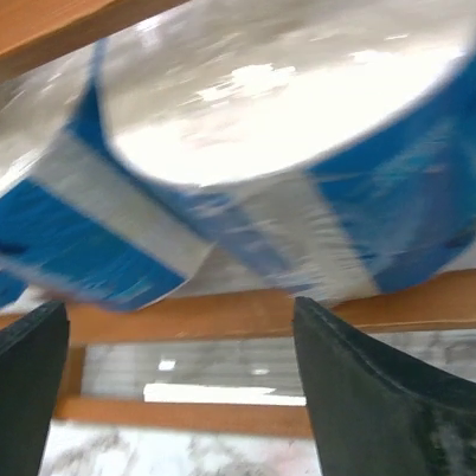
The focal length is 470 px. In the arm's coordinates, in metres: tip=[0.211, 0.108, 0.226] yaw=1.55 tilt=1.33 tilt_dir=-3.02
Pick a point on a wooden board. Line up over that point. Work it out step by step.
Wooden board: pixel (50, 8)
Going straight down, the gripper lands at: (251, 344)
Gap right in the image ~ 0.014 m (measured in the arm's xy plane; from this camera angle, the point appears left of the landing spot)
Gap up in the image ~ 0.044 m
Image right, in the arm's axes = (cos(yaw), sin(yaw)) = (cos(1.55), sin(1.55)) = (0.021, 1.000)
Image up, in the arm's axes = (-sin(yaw), cos(yaw)) = (-1.000, 0.021)
Move = gap right * image right + gap up * image up = 0.014 * (0.021, 1.000) + 0.044 * (-1.000, 0.021) = (-0.044, 0.015) m
New position = tip + move = (0.211, 0.108) + (-0.044, 0.015) = (0.167, 0.123) m
Length of the move = sqrt((-0.044)**2 + 0.015**2) = 0.046 m
Lined up to begin with (within 0.02 m)? 0.046 >= 0.02, so no
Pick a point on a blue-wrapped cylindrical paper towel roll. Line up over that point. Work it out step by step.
Blue-wrapped cylindrical paper towel roll: pixel (308, 109)
Going straight down, the gripper lands at: (251, 344)
Gap right in the image ~ 0.059 m
Gap up in the image ~ 0.021 m
Image right, in the arm's axes = (cos(yaw), sin(yaw)) = (cos(1.55), sin(1.55)) = (0.021, 1.000)
Image up, in the arm's axes = (-sin(yaw), cos(yaw)) = (-1.000, 0.021)
Move = gap right * image right + gap up * image up = 0.059 * (0.021, 1.000) + 0.021 * (-1.000, 0.021) = (-0.020, 0.059) m
New position = tip + move = (0.211, 0.108) + (-0.020, 0.059) = (0.191, 0.167) m
Length of the move = sqrt((-0.020)**2 + 0.059**2) = 0.062 m
Lined up to begin with (within 0.02 m)? 0.062 >= 0.02, so no
